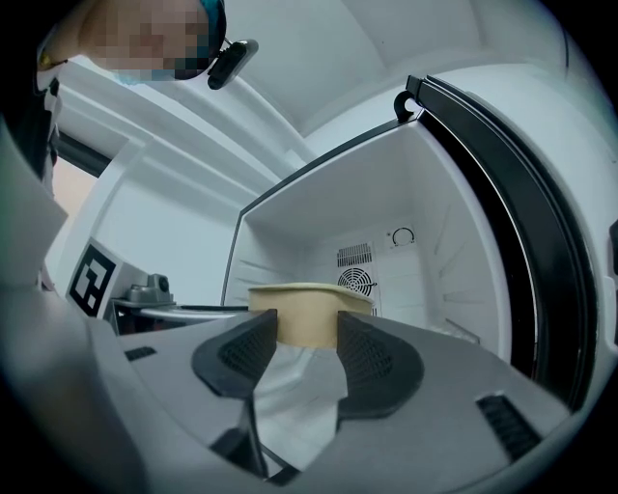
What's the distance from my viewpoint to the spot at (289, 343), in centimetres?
9.6 cm
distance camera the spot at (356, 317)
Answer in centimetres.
8.2 cm
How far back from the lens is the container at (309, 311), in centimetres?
9.9 cm
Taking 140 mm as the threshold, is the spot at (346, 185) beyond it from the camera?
yes
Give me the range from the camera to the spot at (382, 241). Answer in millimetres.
315 mm
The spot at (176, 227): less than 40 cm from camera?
no
